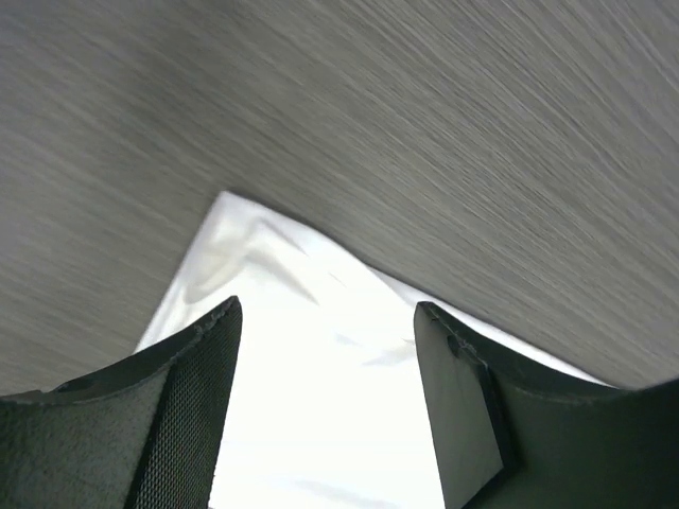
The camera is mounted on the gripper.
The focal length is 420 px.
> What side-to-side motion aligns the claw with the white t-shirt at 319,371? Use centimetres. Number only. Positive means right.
-1.0
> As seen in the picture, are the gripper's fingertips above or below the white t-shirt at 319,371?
above
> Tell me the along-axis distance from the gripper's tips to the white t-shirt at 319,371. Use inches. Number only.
1.5
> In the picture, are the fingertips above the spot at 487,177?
no
